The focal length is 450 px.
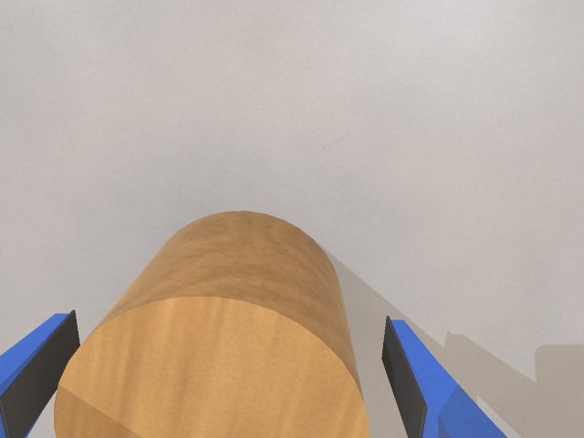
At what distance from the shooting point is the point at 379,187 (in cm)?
12.7

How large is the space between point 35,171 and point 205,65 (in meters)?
0.058

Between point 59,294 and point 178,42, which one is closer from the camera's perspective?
point 178,42

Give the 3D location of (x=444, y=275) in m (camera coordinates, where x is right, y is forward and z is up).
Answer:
(0.046, 0.134, -0.017)

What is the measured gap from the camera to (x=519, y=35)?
11.5 cm

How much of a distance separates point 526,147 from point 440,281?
0.045 meters

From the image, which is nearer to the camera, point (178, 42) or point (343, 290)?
point (178, 42)

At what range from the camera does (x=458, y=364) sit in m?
0.143

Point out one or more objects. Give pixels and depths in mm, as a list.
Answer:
- cylinder [221,343]: 80 mm

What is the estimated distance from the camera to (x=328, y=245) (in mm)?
132

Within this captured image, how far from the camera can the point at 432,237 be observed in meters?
0.131

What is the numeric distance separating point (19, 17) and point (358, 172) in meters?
0.098

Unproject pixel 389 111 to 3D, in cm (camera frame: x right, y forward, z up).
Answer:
(2.6, 12.1, 2.9)

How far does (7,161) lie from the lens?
0.126m

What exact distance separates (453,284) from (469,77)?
0.060m

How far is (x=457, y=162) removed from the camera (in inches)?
4.91

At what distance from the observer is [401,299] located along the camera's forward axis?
0.137 m
